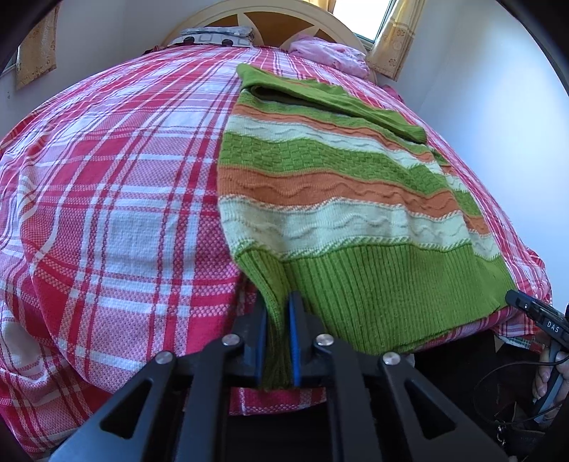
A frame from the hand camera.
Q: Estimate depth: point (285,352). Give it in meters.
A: 0.099 meters
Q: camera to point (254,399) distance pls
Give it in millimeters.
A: 90 millimeters
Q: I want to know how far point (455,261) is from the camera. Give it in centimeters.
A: 15.1 centimeters
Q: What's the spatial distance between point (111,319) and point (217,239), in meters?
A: 0.081 meters
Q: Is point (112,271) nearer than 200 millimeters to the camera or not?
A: yes
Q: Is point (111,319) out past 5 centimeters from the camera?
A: yes
